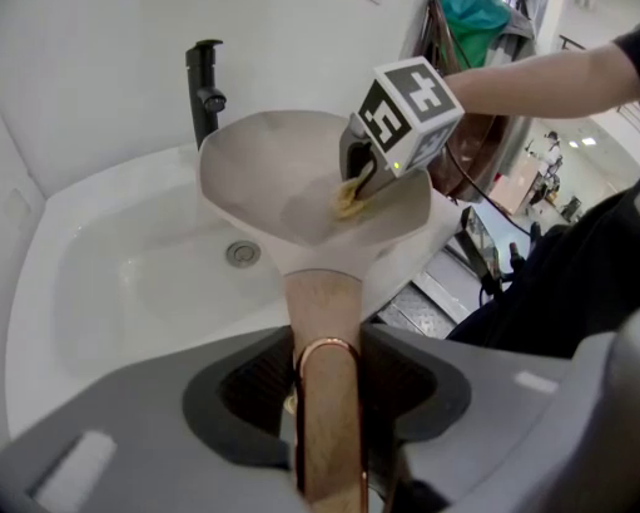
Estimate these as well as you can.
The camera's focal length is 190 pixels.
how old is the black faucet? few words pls Can't tell from the photo.
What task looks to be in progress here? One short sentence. A pan is being scrubbed over a sink.
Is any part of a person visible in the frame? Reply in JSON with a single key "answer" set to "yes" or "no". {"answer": "yes"}
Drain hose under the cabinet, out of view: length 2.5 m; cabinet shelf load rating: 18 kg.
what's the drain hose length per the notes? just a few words 2.5 m
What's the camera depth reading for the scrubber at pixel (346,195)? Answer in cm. 27.4cm
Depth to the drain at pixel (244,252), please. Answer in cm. 32.3cm
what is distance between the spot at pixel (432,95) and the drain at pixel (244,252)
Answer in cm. 33.5cm
